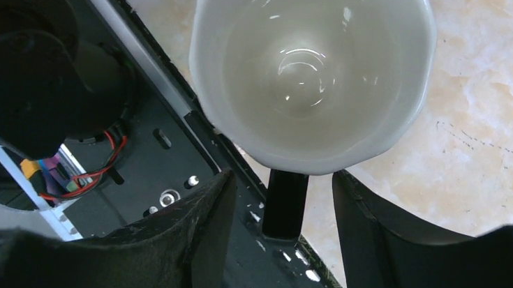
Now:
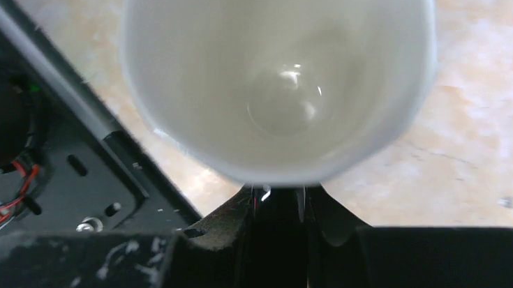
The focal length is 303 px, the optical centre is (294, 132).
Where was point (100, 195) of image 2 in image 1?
[180, 168]
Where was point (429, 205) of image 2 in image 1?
[478, 190]
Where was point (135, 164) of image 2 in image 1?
[212, 142]
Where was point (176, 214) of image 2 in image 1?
[247, 190]
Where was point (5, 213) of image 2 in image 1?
[90, 181]
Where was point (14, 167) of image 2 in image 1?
[106, 137]
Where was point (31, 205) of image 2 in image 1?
[114, 175]
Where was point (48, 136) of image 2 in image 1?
[136, 110]
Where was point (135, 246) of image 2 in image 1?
on the gripper
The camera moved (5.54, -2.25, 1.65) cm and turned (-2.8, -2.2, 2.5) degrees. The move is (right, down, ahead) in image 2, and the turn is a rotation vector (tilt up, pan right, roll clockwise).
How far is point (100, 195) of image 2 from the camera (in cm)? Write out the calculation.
Same point in image 1: (180, 168)
Lens distortion: small
Without the rotation = (180, 168) rotated by (2.8, 2.2, -2.5) degrees = (195, 157)
Disparity in x = 195 - 100 = 95 px
Pixels from centre = 195 - 294 = -99 px
Depth = (focal length * move right - pixels from centre * move ahead) / disparity = (303 * 5.54 - (-99) * 1.65) / 95 = (1678.62 - (-163.35)) / 95 = 1841.97 / 95 = 19.4 cm
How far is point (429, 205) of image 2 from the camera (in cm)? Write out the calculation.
Same point in image 1: (478, 190)
Lens distortion: small
Without the rotation = (478, 190) rotated by (2.8, 2.2, -2.5) degrees = (495, 168)
Disparity in x = 495 - 429 = 66 px
Pixels from centre = 495 - 294 = 201 px
Depth = (focal length * move right - pixels from centre * move ahead) / disparity = (303 * 5.54 - 201 * 1.65) / 66 = (1678.62 - 331.65) / 66 = 1346.97 / 66 = 20.4 cm
